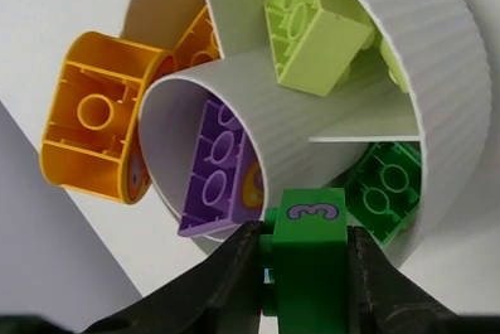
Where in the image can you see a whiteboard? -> can't see any whiteboard
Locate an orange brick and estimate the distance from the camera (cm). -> (x=95, y=119), 18 cm
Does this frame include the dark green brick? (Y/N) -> Y
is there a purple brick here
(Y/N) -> Y
